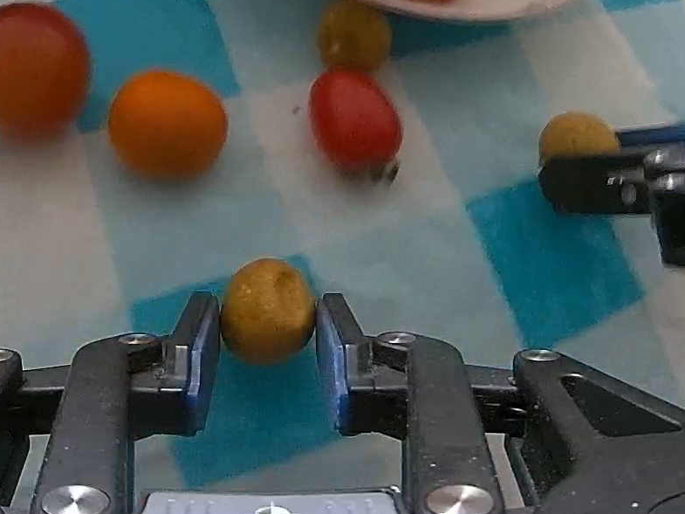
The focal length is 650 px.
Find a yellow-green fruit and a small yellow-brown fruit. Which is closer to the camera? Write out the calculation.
Yellow-green fruit: at (352, 34), depth ≈ 21.4 cm
Small yellow-brown fruit: at (269, 298), depth ≈ 14.3 cm
Comparison: 14.3 < 21.4
Closer to the camera: small yellow-brown fruit
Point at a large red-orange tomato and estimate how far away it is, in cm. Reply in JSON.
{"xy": [21, 66], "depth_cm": 17.5}
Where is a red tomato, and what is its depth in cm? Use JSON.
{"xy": [352, 119], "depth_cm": 19.6}
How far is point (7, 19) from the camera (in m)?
0.178
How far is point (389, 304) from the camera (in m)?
0.193
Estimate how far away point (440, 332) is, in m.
0.191
